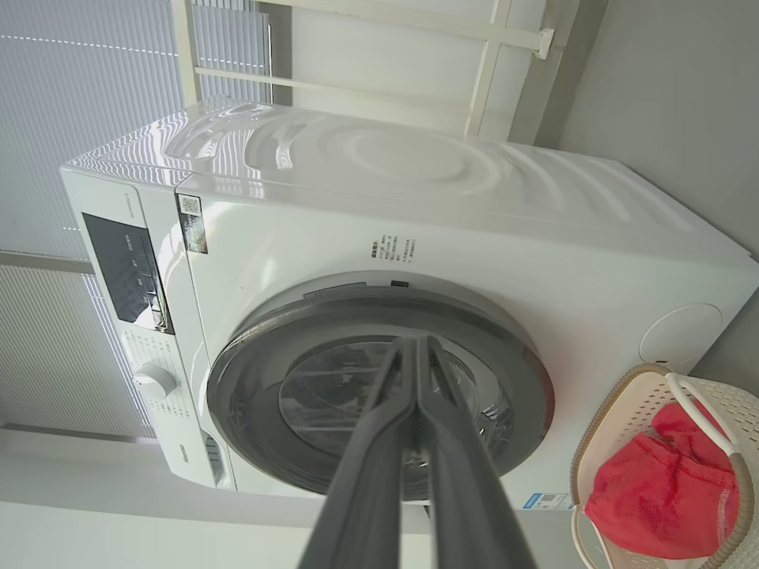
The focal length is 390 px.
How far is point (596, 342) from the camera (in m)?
0.494
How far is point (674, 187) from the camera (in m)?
0.671
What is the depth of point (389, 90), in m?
1.203
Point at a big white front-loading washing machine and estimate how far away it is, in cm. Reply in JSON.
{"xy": [303, 234], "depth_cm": 42.0}
